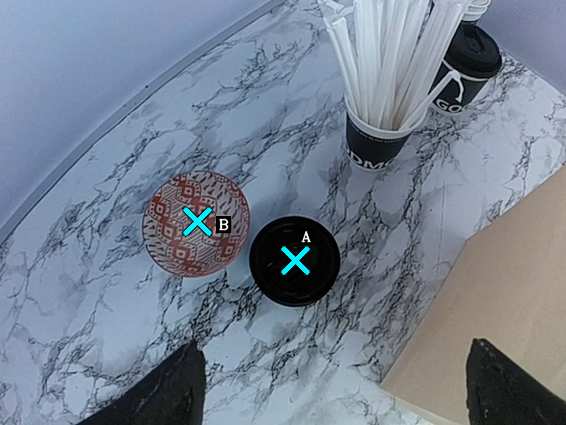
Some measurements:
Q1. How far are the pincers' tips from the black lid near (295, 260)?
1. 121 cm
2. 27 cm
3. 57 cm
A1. 2. 27 cm

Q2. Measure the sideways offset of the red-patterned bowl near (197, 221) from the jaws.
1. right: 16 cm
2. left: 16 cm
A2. 2. left: 16 cm

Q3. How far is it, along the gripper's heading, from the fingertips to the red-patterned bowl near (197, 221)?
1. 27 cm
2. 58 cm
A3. 1. 27 cm

